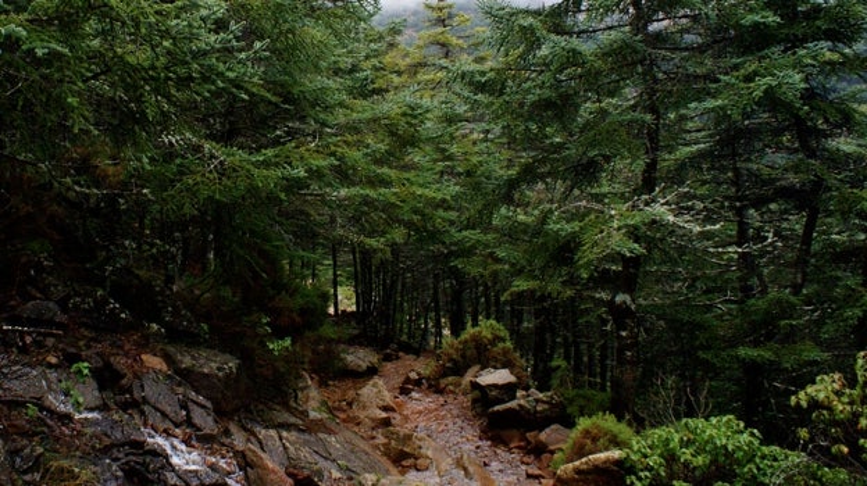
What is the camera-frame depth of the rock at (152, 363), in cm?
589.1
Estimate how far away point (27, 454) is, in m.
3.867
